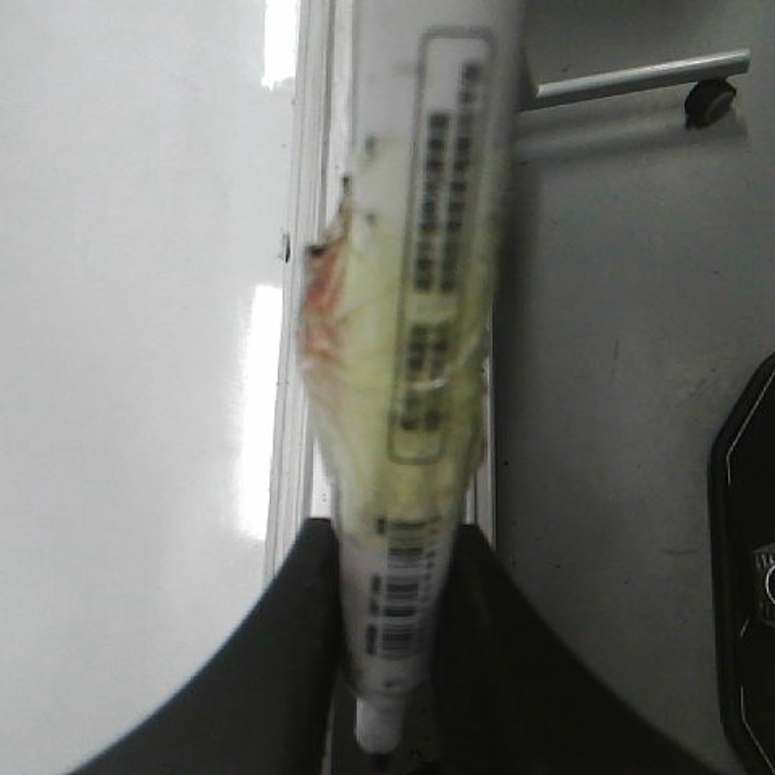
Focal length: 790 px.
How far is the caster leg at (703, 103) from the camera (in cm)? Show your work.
Physical size ≈ 6.3 cm
Endpoints: (685, 103), (732, 103)
Size in the image = 732 - 685 = 47 px
Distance = focal length · physical size / size in the image = 790 · 6.3 / 47 = 105.9 cm
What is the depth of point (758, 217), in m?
1.076
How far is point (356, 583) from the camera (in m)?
0.095
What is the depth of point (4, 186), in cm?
22.2
